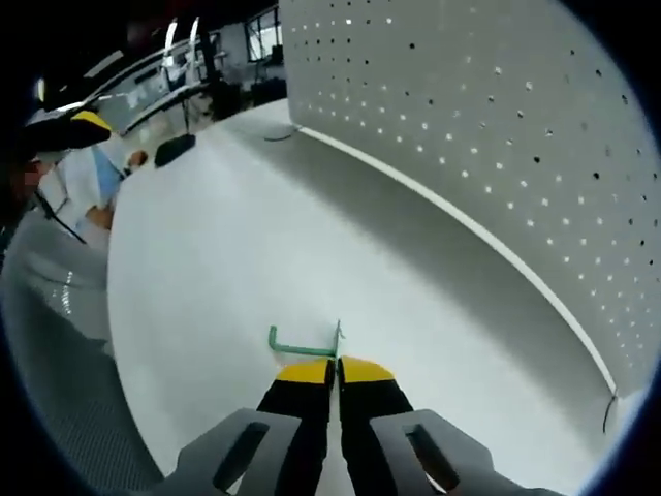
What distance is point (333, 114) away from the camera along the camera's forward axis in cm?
24.4

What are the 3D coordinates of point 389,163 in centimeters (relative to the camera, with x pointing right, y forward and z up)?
(6.4, 23.1, 10.6)

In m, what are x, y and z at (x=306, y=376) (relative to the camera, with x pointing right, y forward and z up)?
(-0.012, 0.082, -0.051)

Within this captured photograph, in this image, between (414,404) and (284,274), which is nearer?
(414,404)

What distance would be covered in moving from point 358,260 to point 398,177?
4.90 inches

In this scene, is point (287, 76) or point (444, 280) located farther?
point (287, 76)

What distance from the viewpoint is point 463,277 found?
16.0 centimetres

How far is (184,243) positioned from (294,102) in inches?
10.44

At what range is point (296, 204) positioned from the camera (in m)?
0.211

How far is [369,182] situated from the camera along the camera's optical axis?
0.756 ft

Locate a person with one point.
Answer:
(77, 171)

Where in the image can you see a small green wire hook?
(302, 350)

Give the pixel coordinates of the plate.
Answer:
[485, 134]

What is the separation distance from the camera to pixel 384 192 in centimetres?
22.0

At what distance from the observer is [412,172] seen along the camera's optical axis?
213mm

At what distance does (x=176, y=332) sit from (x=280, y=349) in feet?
0.300

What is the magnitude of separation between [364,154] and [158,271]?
0.894 feet

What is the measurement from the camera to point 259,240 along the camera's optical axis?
0.186 m

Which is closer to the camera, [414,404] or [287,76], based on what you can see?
[414,404]

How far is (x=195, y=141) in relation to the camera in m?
0.329
